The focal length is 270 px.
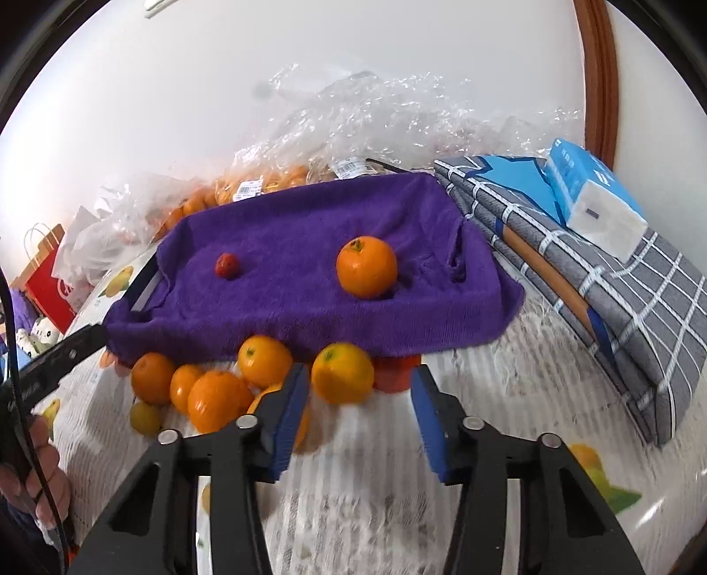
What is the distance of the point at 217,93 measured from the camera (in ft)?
1.08

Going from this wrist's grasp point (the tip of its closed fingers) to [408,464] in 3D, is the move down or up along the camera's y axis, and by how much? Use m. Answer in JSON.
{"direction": "down", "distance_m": 0.044}

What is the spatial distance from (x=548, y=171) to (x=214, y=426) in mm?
418

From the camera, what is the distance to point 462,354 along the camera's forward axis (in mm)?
156

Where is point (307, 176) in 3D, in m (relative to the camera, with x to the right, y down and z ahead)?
(-0.074, -0.181, 0.360)

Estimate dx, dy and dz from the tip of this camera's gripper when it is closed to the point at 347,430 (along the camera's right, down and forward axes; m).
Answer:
(-0.007, 0.032, 0.005)

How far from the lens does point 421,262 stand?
0.21m

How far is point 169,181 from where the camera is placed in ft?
1.09

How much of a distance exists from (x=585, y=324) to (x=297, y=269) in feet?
0.76

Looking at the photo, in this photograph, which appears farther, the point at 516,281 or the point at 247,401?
the point at 516,281

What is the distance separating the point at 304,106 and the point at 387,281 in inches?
14.41

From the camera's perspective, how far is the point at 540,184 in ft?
0.80

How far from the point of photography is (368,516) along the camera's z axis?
99mm

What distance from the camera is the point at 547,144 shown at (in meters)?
0.32

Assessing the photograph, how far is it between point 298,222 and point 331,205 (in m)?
0.04

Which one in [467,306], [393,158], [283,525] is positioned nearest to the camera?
[283,525]

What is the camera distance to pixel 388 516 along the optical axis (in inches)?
3.85

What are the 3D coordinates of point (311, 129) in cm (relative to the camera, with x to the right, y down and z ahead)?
(-7.4, -27.2, 36.4)

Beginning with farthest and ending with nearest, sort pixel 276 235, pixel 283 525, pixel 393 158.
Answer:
pixel 393 158
pixel 276 235
pixel 283 525

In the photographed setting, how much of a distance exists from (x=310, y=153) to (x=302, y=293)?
274mm

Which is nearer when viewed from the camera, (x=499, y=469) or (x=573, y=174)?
(x=499, y=469)

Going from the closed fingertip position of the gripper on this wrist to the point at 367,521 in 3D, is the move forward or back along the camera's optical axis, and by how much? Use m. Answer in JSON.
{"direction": "back", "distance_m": 0.032}

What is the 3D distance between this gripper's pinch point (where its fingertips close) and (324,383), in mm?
19

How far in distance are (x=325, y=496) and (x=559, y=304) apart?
192mm

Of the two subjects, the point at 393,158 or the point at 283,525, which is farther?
the point at 393,158

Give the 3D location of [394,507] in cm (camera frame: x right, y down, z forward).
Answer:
(1.7, 9.7, 10.1)

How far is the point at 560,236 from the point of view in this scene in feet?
0.49
